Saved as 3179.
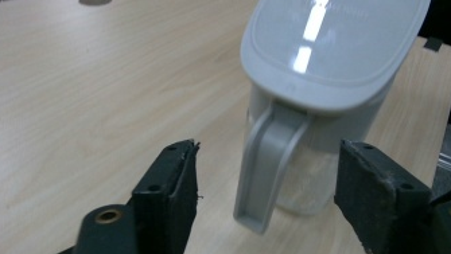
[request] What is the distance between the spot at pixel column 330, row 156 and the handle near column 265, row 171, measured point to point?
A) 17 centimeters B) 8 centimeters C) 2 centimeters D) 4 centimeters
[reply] D
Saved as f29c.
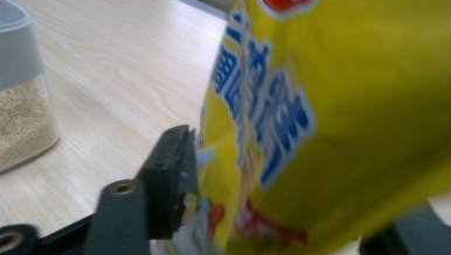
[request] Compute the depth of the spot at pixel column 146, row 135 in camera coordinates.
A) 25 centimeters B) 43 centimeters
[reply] A
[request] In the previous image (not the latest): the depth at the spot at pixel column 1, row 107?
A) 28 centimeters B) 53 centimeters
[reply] A
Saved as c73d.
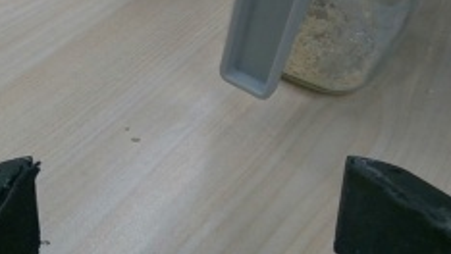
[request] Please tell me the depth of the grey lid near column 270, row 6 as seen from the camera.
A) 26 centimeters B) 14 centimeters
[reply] B
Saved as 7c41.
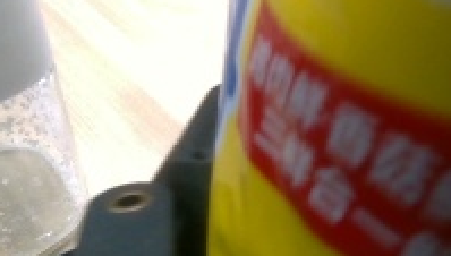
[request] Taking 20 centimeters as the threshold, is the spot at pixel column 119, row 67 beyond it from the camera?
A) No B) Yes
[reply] B
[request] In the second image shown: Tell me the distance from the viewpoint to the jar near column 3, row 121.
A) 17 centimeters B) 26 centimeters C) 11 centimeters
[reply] A
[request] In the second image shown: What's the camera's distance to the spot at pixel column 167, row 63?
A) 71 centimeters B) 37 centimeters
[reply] B
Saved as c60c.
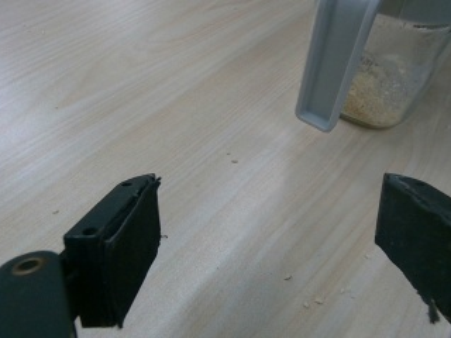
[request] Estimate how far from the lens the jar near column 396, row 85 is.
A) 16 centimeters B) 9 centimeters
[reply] A
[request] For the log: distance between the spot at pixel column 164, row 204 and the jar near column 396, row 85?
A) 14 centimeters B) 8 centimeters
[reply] A
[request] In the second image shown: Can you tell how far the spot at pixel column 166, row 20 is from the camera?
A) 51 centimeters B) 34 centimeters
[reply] A
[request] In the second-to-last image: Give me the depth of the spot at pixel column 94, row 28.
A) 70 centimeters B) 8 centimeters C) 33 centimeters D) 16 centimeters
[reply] C
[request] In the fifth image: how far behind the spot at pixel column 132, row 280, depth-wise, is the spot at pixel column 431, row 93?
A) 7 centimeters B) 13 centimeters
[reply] B
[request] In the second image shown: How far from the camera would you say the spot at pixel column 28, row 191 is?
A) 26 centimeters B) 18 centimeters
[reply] B
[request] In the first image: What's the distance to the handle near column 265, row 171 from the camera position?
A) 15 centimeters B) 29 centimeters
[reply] A
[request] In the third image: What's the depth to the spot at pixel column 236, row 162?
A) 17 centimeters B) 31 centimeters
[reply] A
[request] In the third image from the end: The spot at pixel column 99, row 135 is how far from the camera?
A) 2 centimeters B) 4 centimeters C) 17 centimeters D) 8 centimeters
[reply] C
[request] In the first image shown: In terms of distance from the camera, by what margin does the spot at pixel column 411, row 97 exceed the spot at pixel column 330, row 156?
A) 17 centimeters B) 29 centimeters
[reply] A
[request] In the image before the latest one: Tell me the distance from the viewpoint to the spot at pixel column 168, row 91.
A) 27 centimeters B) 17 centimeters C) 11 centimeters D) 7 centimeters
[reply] A
